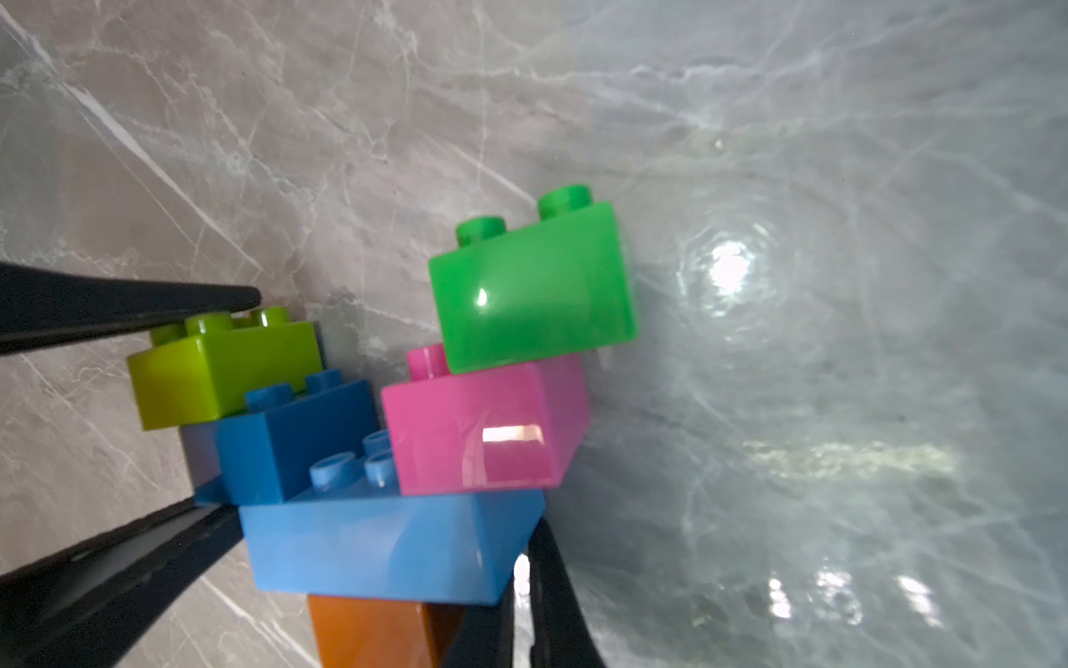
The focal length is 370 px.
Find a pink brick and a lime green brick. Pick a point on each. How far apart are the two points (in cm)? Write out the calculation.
Pink brick: at (484, 430), depth ~ 6.4 cm
Lime green brick: at (217, 358), depth ~ 9.0 cm
Offset in the image plane ~ 6.8 cm
Depth offset = 9.0 - 6.4 = 2.6 cm
Total distance = sqrt(offset in the image plane**2 + depth offset**2) = sqrt(6.8**2 + 2.6**2) = 7.3 cm
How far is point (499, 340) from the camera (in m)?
0.062
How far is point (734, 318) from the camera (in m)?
0.081
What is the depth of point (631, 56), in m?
0.086
